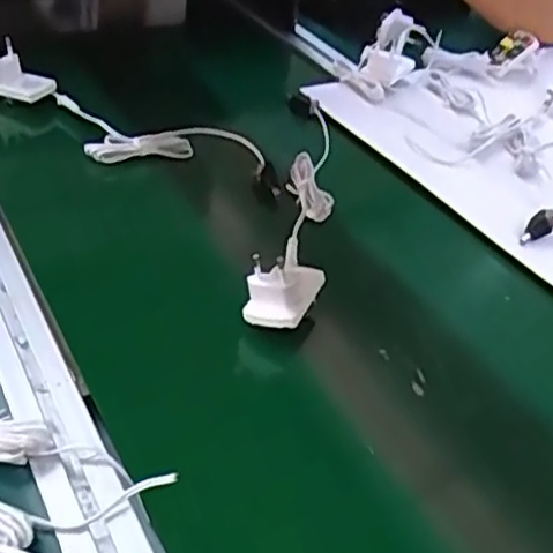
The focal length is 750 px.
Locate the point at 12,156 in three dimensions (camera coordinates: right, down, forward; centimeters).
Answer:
(-29.2, -13.3, 81.7)

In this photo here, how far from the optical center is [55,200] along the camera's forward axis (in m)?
0.915

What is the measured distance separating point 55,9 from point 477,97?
2.882 ft

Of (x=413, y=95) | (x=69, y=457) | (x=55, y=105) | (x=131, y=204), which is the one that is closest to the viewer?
(x=69, y=457)

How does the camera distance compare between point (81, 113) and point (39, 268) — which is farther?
point (39, 268)

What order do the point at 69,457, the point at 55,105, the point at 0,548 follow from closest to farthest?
the point at 0,548 < the point at 69,457 < the point at 55,105

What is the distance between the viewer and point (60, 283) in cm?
106.5

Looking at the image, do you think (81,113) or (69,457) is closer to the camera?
(69,457)

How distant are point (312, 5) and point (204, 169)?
0.822 ft

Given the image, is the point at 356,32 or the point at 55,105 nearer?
the point at 55,105

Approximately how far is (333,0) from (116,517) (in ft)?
2.507

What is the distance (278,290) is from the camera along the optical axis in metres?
0.492

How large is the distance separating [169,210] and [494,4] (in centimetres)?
49.3

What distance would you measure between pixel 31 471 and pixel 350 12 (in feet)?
2.530

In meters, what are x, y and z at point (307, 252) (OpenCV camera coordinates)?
(0.024, -0.019, 0.576)

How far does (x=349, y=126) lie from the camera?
29.66 inches

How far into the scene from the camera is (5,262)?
1.727 ft

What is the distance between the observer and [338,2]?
37.83 inches

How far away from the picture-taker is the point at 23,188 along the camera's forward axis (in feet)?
2.904

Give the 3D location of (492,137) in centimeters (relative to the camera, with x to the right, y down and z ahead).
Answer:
(21.1, -13.6, 74.4)

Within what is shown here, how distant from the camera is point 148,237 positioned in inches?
40.24

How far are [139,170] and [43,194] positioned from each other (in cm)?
12.2

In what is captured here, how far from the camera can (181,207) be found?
3.255ft
